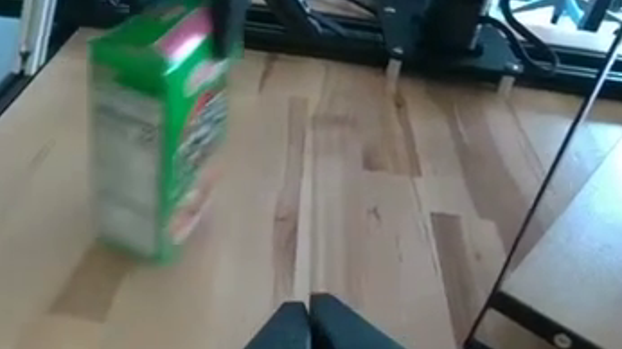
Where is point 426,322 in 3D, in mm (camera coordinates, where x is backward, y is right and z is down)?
(-321, 62, 81)

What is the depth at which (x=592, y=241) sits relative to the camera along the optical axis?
1.076ft

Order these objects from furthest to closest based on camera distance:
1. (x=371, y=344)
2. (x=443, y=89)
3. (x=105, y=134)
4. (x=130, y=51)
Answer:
(x=443, y=89)
(x=105, y=134)
(x=130, y=51)
(x=371, y=344)

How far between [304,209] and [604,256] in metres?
0.173

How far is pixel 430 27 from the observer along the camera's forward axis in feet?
1.909

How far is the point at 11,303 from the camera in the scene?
28.2 centimetres

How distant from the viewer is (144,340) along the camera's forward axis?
0.278 meters

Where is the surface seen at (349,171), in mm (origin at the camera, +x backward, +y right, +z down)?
(-429, 27, -1)

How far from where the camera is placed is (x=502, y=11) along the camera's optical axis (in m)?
0.592

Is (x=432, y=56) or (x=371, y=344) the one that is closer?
(x=371, y=344)

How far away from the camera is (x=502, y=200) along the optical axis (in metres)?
0.430

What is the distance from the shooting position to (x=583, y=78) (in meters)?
0.591

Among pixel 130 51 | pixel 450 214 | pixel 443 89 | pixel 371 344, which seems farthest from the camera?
pixel 443 89

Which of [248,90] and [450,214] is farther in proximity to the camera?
[248,90]

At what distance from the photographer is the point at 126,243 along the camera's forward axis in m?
0.314

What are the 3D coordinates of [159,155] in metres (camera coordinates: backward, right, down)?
(-0.268, -0.071, -0.009)

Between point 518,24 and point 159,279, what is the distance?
0.454 meters

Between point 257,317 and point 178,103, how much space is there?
0.120 metres

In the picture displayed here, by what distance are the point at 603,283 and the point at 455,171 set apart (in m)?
0.164

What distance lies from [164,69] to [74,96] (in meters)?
0.255

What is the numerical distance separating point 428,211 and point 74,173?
240mm

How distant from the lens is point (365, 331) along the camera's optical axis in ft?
0.280

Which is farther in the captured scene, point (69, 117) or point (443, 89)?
point (443, 89)
